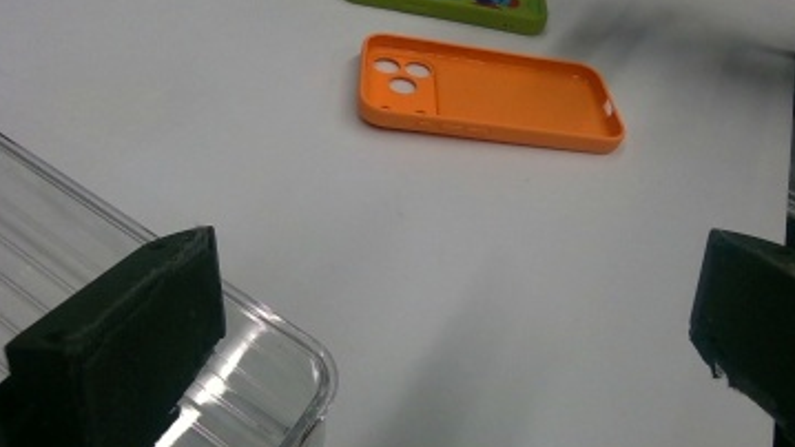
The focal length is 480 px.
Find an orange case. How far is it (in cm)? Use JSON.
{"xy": [439, 87], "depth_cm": 28.9}
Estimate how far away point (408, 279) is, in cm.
20.5
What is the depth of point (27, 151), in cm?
21.8
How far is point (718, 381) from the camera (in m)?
0.196
